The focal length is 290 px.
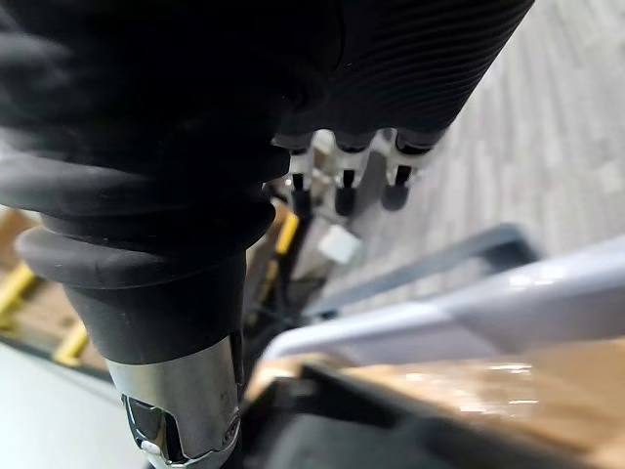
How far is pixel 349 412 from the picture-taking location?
13.6 cm

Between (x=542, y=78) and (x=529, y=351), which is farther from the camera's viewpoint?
(x=542, y=78)

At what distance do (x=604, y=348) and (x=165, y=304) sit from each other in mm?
182

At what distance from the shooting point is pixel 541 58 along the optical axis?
951mm

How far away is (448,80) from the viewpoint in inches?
3.14

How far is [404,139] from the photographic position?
115mm

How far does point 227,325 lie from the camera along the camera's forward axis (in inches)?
3.49

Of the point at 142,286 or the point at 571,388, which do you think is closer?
the point at 142,286

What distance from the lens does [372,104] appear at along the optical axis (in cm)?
8.9

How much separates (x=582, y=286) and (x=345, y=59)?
124 mm

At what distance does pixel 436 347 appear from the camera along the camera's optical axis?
0.475 feet

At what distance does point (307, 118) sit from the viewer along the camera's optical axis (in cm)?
9.7

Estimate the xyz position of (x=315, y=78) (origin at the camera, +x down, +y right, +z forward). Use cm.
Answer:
(-3.7, 0.2, 6.6)

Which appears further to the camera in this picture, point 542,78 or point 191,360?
point 542,78

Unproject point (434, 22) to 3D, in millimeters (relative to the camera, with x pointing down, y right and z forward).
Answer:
(-48, 27, 63)

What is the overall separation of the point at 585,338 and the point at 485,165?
3.315 feet

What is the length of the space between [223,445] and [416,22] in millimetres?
152

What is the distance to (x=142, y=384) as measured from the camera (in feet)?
0.26

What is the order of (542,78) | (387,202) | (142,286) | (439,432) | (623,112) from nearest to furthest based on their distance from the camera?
(142,286)
(439,432)
(387,202)
(623,112)
(542,78)

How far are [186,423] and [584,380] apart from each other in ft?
0.45

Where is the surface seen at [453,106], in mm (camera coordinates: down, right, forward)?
(-45, 48, 96)

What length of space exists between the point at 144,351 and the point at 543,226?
2.821 feet

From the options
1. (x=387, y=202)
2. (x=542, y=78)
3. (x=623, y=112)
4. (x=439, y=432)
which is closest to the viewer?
(x=439, y=432)
